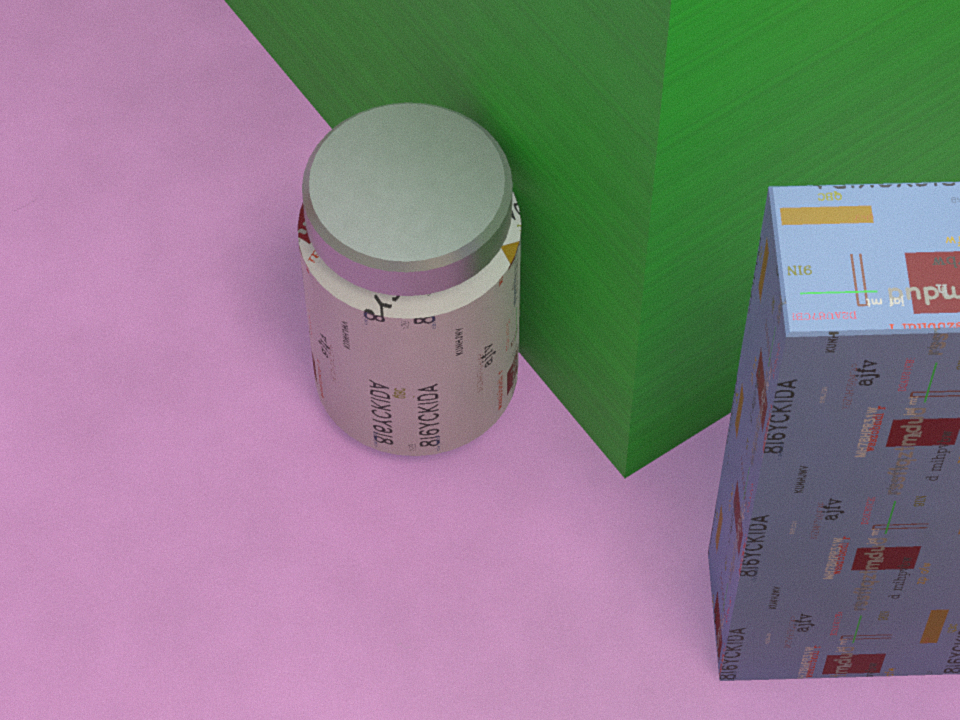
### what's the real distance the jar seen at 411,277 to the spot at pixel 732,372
Around 114 mm.

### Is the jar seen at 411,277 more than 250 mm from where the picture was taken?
Yes.

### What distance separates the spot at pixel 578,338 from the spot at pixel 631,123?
Around 114 mm.

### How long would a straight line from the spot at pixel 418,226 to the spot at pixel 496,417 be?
Around 92 mm.

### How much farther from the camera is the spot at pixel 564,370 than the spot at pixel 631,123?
Around 125 mm.

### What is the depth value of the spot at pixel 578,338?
Around 661 mm.

